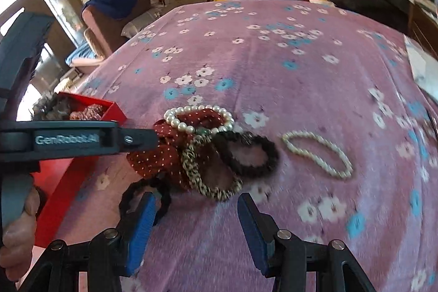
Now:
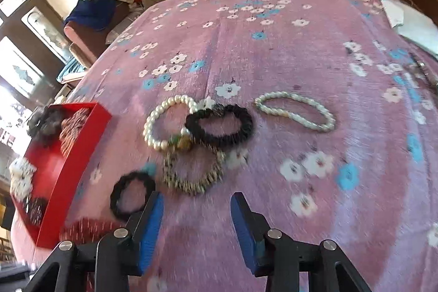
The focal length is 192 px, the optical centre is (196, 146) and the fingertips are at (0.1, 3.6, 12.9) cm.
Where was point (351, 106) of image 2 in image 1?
[368, 157]
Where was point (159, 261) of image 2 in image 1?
[166, 282]
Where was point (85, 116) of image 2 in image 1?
[98, 114]
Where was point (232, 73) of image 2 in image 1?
[261, 101]
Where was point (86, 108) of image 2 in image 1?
[99, 105]
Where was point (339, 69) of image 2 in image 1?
[362, 116]
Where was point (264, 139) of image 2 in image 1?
[287, 179]
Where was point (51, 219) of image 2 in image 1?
[49, 216]
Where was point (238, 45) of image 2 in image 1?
[268, 71]
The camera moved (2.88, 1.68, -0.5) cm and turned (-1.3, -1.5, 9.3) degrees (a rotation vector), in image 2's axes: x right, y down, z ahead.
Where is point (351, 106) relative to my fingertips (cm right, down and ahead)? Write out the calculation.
In image 1: (368, 157)
Lens distortion: too large to triangulate
Depth by eye ≈ 13.2 cm
Right of the camera ≈ 14.4 cm
Down from the camera ≈ -3.7 cm
Offset = (right, down, depth) - fingertips = (14.4, -3.7, 13.2) - (0.1, 3.6, 12.9) = (14.3, -7.3, 0.3) cm
Is that point where the fingertips would close? no
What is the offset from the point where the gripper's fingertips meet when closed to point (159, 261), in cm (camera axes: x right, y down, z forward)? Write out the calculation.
In image 1: (166, 282)
Lens distortion: too large to triangulate
Depth by eye ≈ 14.0 cm
Right of the camera ≈ -3.1 cm
Down from the camera ≈ 9.8 cm
Offset = (right, down, depth) - fingertips = (-3.1, 9.8, 14.0) - (0.1, 3.6, 12.9) = (-3.2, 6.2, 1.1) cm
Is that point where the fingertips would close? no
